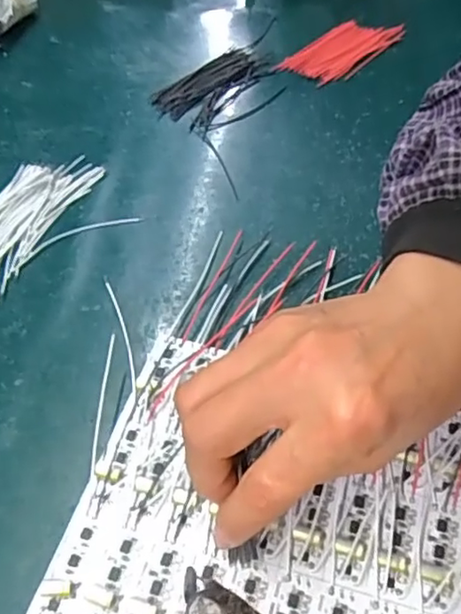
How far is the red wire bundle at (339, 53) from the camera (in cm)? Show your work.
Edges: (275, 67), (404, 29)
Actual span: about 10.5 cm
Apparent span = sqrt((404 - 275)^2 + (67 - 29)^2) = 134 px
Focal length: about 600 px
Distance from the camera = focal length * actual span / apparent span = 600 * 10.5 / 134 = 47.0 cm
